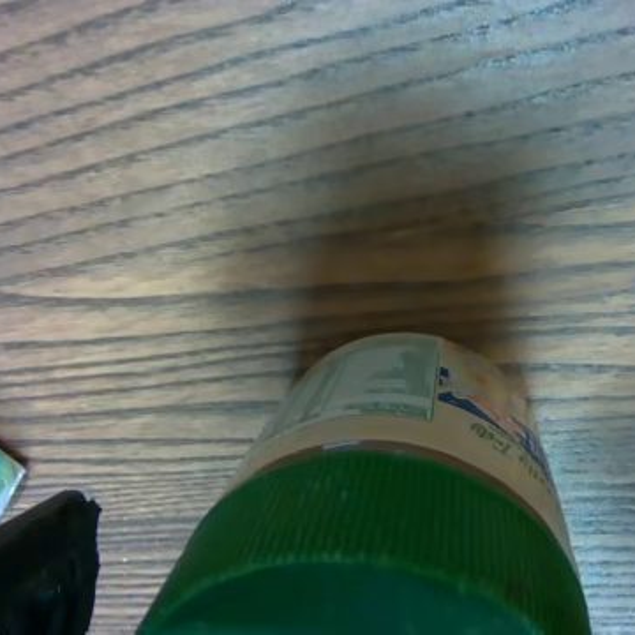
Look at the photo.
Report fingertip-to-green-lidded jar at pixel (x=383, y=528) range. Use millimeters.
Answer:
27 mm
